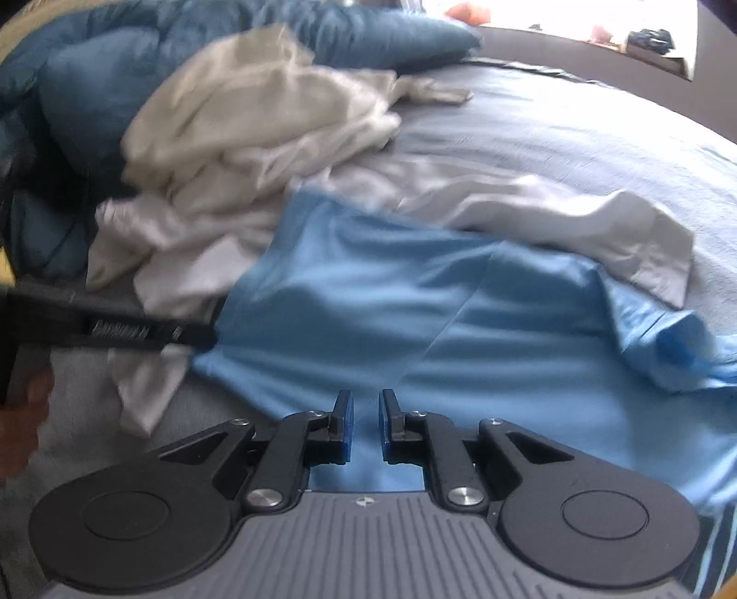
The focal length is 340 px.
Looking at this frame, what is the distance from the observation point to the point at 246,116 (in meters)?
0.32

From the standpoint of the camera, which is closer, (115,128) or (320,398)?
(320,398)

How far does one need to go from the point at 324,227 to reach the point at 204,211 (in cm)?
14.2

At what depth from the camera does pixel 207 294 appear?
233 mm

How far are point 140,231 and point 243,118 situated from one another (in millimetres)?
167

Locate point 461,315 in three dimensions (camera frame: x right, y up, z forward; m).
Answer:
(0.056, 0.003, 0.200)

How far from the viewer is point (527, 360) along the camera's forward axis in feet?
0.58

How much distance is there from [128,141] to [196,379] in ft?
1.13

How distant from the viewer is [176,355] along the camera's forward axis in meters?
0.21

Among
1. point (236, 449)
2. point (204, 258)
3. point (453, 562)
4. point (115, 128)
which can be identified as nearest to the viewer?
point (453, 562)

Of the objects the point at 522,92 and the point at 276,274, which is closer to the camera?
the point at 276,274

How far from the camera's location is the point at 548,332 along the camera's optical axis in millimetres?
183

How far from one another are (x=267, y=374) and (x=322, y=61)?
58.3 centimetres

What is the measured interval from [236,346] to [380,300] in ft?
0.32

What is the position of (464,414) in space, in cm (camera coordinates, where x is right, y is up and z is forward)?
(4.8, -4.6, 16.3)

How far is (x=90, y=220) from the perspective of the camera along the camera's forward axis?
33.6 centimetres

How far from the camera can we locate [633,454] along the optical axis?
5.01 inches

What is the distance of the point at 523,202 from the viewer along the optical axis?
22.8 cm

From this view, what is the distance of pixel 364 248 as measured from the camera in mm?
239

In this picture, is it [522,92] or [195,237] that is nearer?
[195,237]

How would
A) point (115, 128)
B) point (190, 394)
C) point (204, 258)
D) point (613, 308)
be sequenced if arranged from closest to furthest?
point (613, 308) → point (190, 394) → point (204, 258) → point (115, 128)

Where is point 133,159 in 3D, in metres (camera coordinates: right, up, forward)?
(-0.288, 0.198, 0.321)

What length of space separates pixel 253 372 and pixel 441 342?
11.1 cm
